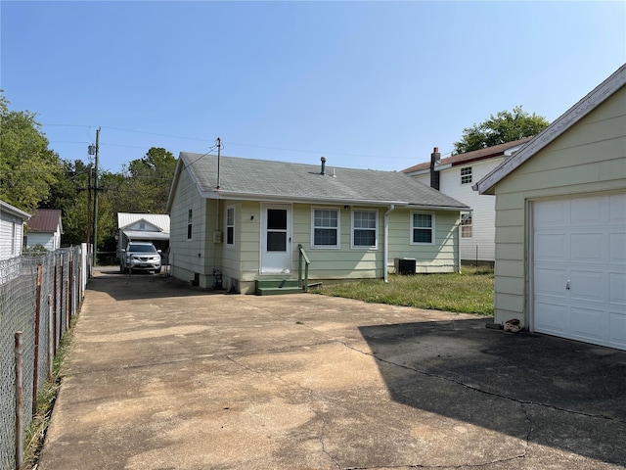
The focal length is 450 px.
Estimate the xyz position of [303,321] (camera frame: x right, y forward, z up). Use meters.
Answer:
(-0.17, 8.28, -1.59)

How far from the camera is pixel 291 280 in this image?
13172mm

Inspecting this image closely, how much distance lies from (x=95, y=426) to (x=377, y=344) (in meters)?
3.88

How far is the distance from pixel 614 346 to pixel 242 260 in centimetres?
902

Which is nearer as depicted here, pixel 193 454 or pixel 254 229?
pixel 193 454

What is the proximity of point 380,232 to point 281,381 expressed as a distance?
10438 millimetres

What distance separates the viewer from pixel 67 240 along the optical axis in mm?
38406

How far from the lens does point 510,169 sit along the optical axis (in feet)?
24.0

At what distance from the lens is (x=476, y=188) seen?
313 inches

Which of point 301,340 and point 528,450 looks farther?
point 301,340

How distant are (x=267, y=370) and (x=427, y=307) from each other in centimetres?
560

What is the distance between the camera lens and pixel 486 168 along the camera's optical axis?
901 inches

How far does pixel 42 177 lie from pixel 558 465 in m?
36.6

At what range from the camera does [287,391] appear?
4.44m

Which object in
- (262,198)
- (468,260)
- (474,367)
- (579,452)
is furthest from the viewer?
(468,260)

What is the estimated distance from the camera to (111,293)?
13484mm

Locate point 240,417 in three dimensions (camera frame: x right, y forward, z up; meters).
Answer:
(-0.61, 3.76, -1.52)

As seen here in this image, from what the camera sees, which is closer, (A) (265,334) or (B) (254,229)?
(A) (265,334)

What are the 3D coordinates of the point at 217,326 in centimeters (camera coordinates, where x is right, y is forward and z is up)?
(-166, 786, -160)

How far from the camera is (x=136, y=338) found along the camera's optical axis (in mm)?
6938

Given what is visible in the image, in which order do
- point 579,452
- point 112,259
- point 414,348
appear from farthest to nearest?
point 112,259
point 414,348
point 579,452

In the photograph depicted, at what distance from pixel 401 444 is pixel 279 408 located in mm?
1172

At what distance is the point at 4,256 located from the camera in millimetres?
20578
